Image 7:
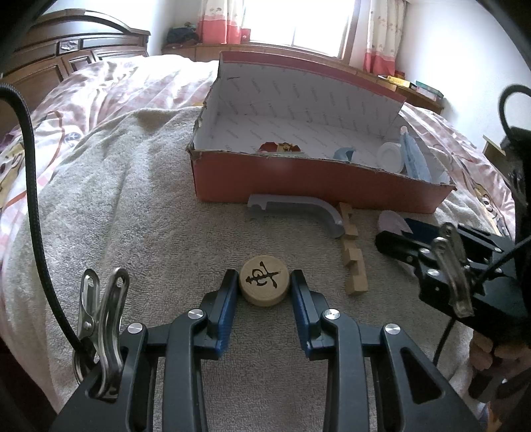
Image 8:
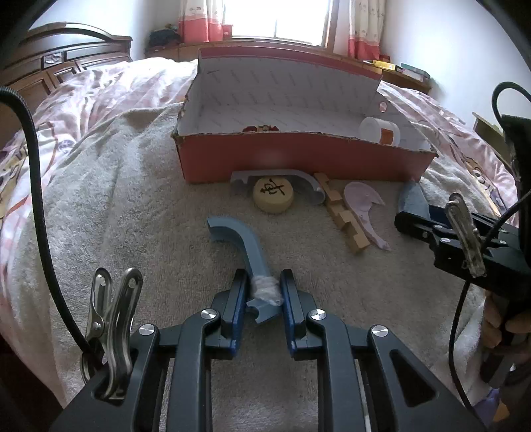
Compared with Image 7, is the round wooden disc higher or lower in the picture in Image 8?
Higher.
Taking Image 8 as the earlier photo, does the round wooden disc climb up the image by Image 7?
No.
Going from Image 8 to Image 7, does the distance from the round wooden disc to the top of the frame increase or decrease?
Increase.
